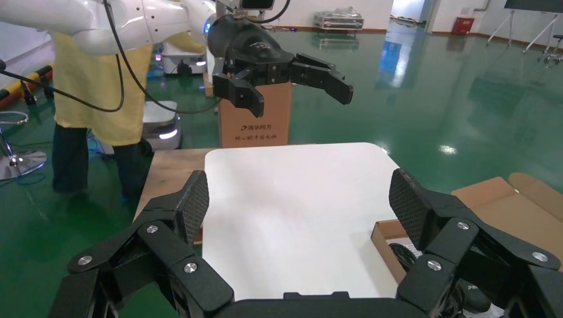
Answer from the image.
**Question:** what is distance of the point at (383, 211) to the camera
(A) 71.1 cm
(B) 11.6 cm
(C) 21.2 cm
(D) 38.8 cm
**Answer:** A

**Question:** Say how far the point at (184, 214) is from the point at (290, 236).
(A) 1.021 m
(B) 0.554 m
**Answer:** B

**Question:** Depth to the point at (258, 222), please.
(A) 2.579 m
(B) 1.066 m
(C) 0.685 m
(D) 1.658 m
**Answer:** C

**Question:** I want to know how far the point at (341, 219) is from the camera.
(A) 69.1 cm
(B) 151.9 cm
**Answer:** A

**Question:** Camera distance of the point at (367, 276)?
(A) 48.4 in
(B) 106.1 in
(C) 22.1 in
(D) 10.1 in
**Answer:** C

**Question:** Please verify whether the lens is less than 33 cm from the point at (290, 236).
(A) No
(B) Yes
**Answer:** A

